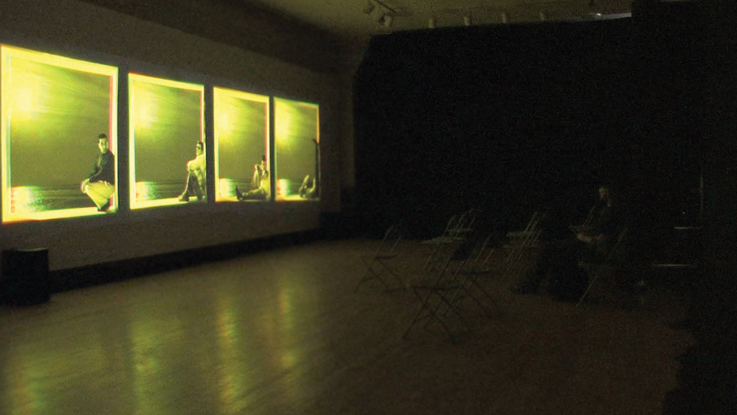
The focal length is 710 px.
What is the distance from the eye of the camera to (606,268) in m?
7.78

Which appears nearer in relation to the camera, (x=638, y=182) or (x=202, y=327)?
(x=638, y=182)

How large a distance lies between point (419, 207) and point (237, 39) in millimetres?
4860

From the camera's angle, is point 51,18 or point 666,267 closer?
point 666,267

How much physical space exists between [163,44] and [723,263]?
325 inches

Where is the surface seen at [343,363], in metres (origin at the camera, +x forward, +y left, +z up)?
(4.56, 0.16, -1.01)

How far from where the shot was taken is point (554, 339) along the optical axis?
5.25 meters

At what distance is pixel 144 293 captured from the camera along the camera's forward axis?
7513 millimetres

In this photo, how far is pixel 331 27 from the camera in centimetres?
1275

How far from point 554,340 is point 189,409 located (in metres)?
2.78

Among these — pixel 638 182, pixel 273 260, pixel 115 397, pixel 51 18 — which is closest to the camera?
pixel 638 182

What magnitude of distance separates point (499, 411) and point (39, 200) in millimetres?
5469

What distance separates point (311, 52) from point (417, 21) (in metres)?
2.09

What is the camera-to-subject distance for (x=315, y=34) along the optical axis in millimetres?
13073

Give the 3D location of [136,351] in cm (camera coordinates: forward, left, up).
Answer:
(494, 162, -100)

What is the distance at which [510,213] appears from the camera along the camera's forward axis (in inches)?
501

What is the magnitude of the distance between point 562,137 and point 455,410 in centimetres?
940

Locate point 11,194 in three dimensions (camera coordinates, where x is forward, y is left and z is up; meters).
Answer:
(6.88, 3.45, 0.13)

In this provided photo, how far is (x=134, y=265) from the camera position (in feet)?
28.6

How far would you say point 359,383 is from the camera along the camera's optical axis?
411 centimetres

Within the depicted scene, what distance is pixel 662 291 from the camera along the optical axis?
23.4 feet

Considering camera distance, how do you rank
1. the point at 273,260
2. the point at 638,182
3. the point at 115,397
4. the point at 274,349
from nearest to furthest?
the point at 638,182 → the point at 115,397 → the point at 274,349 → the point at 273,260

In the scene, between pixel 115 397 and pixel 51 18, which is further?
pixel 51 18
